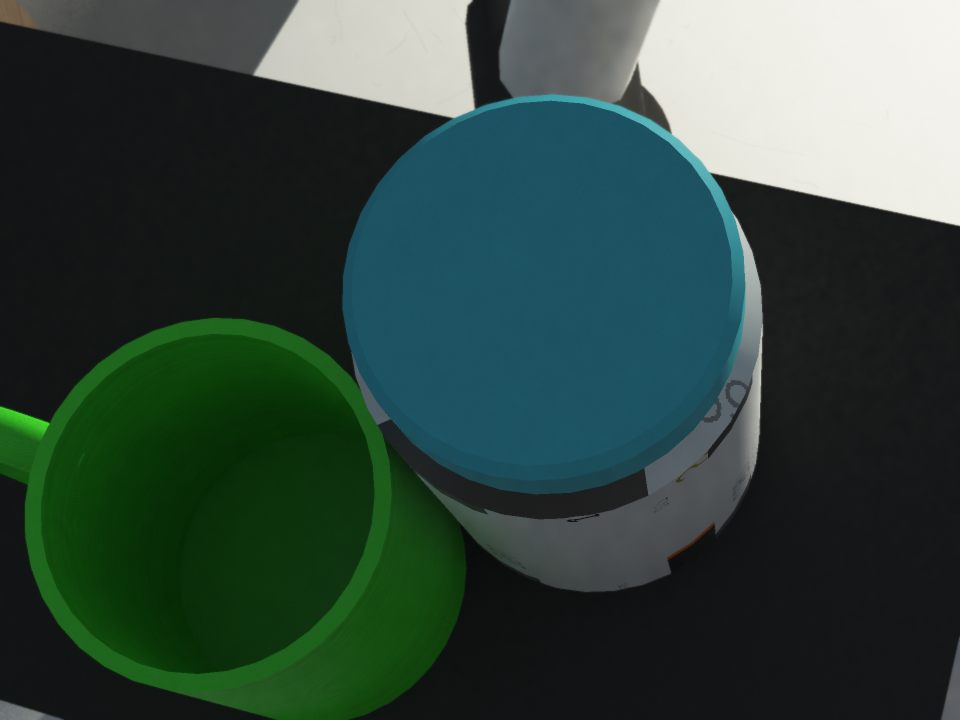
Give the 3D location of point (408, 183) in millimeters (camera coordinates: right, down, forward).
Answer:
(-12, -29, 282)

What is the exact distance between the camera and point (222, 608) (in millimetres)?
378

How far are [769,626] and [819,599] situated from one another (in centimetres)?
1.2

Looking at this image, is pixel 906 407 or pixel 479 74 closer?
pixel 906 407

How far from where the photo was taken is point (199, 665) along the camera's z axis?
0.36 meters

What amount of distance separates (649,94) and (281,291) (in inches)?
25.89

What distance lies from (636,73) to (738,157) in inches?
5.56

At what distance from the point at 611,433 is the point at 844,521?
11.9 cm

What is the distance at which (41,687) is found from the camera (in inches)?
15.10

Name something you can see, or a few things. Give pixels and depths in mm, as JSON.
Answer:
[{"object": "jar", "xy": [562, 337], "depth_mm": 271}]

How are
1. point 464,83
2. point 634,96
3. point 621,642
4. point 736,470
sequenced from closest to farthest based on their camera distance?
point 736,470
point 621,642
point 634,96
point 464,83

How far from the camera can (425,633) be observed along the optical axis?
13.79 inches

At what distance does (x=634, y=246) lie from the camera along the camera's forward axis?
0.27m

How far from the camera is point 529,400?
269 mm

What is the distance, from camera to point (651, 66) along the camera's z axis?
1066mm

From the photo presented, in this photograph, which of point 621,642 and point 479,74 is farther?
point 479,74

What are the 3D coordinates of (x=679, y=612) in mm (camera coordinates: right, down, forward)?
(43, 54, 367)

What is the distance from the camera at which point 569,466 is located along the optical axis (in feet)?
0.87
